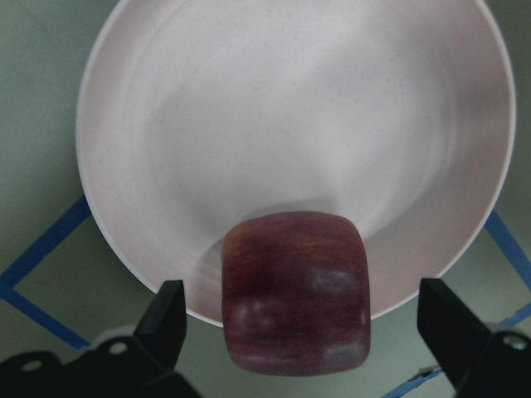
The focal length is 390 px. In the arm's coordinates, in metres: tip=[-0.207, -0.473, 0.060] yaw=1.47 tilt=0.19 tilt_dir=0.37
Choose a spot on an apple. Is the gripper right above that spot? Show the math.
Apple: at (294, 303)
Going straight down, the gripper lands at: (300, 291)
Error right in the picture ≈ -0.003 m
Error up in the picture ≈ 0.001 m
Picture right, in the arm's axes = (cos(yaw), sin(yaw)) = (cos(1.47), sin(1.47)) = (0.101, 0.995)
Picture up, in the arm's axes = (-sin(yaw), cos(yaw)) = (-0.995, 0.101)
Move = error right × picture right + error up × picture up = -0.003 × (0.101, 0.995) + 0.001 × (-0.995, 0.101) = (-0.001, -0.003) m
Target = tip + move = (-0.207, -0.473) + (-0.001, -0.003) = (-0.208, -0.476) m
Distance to move = √((-0.001)² + (-0.003)²) = 0.003 m
Lined up (within 0.02 m)? 0.003 < 0.02, so yes
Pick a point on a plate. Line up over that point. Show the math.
Plate: at (290, 124)
Going straight down, the gripper lands at: (300, 291)
Error right in the picture ≈ 0.003 m
Error up in the picture ≈ 0.058 m
Picture right, in the arm's axes = (cos(yaw), sin(yaw)) = (cos(1.47), sin(1.47)) = (0.101, 0.995)
Picture up, in the arm's axes = (-sin(yaw), cos(yaw)) = (-0.995, 0.101)
Move = error right × picture right + error up × picture up = 0.003 × (0.101, 0.995) + 0.058 × (-0.995, 0.101) = (-0.057, 0.009) m
Target = tip + move = (-0.207, -0.473) + (-0.057, 0.009) = (-0.264, -0.464) m
Distance to move = √((-0.057)² + 0.009²) = 0.058 m
Lined up before moving (within 0.02 m)? 0.058 ≥ 0.02, so no
